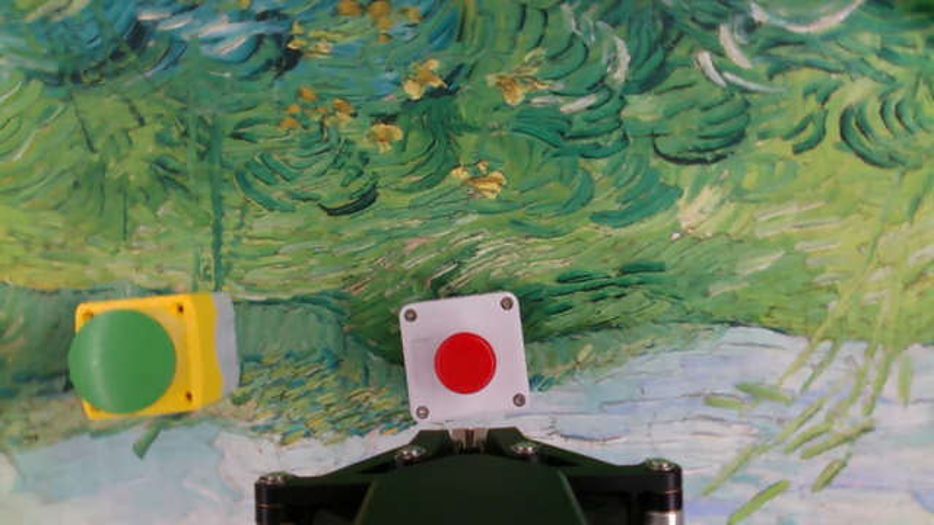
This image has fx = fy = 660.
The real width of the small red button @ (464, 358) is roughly 3.4 centimeters.
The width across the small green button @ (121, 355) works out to 5.9 centimeters.
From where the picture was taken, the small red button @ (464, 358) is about 37.1 centimeters away.
